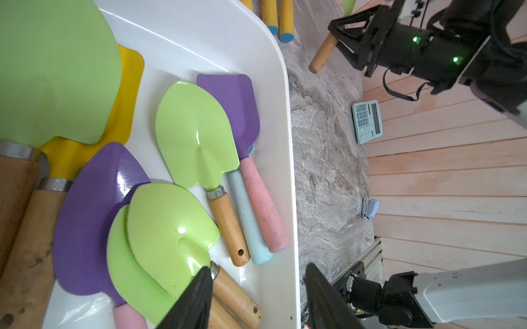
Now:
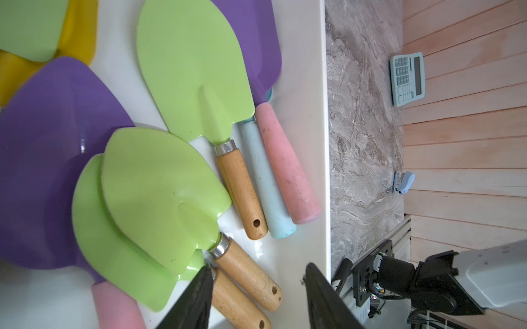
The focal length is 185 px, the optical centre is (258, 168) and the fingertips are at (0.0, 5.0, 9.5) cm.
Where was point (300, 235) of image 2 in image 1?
[275, 261]
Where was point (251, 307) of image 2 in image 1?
[235, 325]
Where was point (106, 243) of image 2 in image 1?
[128, 273]
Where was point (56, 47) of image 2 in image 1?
[102, 133]
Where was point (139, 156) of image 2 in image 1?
[153, 204]
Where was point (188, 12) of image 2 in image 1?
[191, 100]
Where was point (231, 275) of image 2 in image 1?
[220, 298]
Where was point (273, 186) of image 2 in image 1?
[254, 221]
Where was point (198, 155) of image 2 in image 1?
[195, 200]
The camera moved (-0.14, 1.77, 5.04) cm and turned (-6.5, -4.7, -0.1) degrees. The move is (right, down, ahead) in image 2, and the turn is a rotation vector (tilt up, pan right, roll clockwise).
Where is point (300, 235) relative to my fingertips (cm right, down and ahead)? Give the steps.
Same point in image 1: (275, 261)
Lens distortion: small
Without the rotation = (275, 261) rotated by (6.5, 4.7, 0.1) degrees = (289, 237)
Disparity in x = 289 - 300 = -11 px
Pixels from centre = 289 - 258 = 31 px
Depth = (focal length · move right - pixels from centre · move ahead) / disparity = (185 · (-0.14) - 31 · 5.04) / (-11) = (-25.9 - 156.24) / (-11) = -182.14 / (-11) = 16.6 cm
Right of the camera ≈ 3.7 cm
Down from the camera ≈ 5.6 cm
Offset = (right, down, depth) - fingertips = (3.7, 5.6, 16.6) - (0.0, 5.0, 9.5) = (3.7, 0.6, 7.1) cm
Would the fingertips close on that exact spot? no
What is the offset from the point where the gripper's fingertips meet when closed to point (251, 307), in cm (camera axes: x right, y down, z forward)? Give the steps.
Same point in image 1: (235, 325)
Lens distortion: small, but non-square pixels can throw off triangulation
Estimated depth ≈ 16.5 cm
Right of the camera ≈ -0.7 cm
Down from the camera ≈ 11.6 cm
Offset = (right, down, depth) - fingertips = (-0.7, 11.6, 16.5) - (0.0, 5.0, 9.5) = (-0.7, 6.6, 7.0) cm
Would the fingertips close on that exact spot? no
